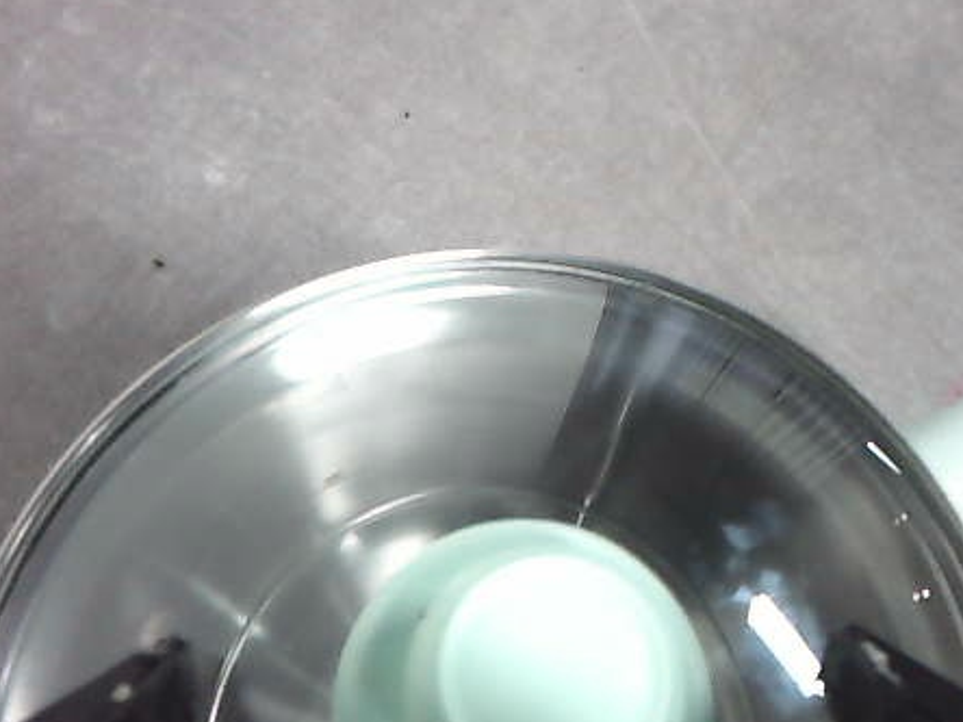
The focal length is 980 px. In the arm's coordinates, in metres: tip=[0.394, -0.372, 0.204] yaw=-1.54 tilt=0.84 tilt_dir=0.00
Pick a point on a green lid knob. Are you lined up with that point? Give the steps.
Green lid knob: at (521, 705)
Going straight down, the gripper lands at: (520, 662)
Offset right in the image ~ 0.000 m
Offset up in the image ~ -0.008 m
Image right, in the arm's axes = (cos(yaw), sin(yaw)) = (cos(-1.54), sin(-1.54)) = (0.031, -1.000)
Image up, in the arm's axes = (-sin(yaw), cos(yaw)) = (1.000, 0.031)
Move = offset right * image right + offset up * image up = 0.000 * (0.031, -1.000) + (-0.008) * (1.000, 0.031) = (-0.008, 0.000) m
Goal = tip + move = (0.394, -0.372) + (-0.008, 0.000) = (0.386, -0.372) m
Length of the move = sqrt((-0.008)**2 + 0.000**2) = 0.008 m
Lined up (within 0.02 m)? 0.008 < 0.02, so yes
